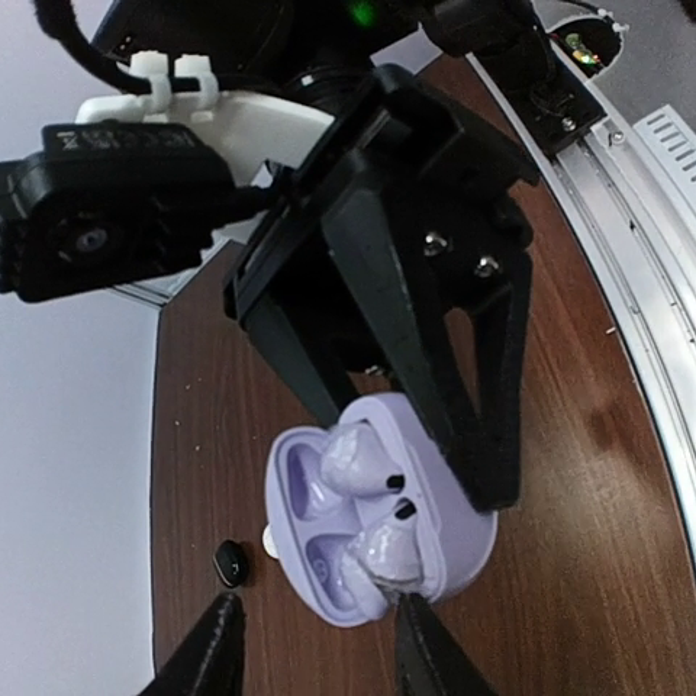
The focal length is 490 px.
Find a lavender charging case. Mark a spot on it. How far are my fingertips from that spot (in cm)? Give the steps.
Where the fingertips would meet: pixel (319, 616), depth ≈ 9.3 cm
Lavender charging case: pixel (312, 521), depth ≈ 10.6 cm
Forward = object depth − fingertip depth = 10.6 − 9.3 = 1.3 cm
Right of the fingertips ≈ -0.1 cm
Down from the fingertips ≈ -1.7 cm
Distance = √(forward² + right² + down²) = √(1.3² + (-0.1)² + (-1.7)²) = 2.1 cm
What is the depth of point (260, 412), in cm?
57.5
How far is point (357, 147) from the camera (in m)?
0.116
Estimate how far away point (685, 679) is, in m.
0.190
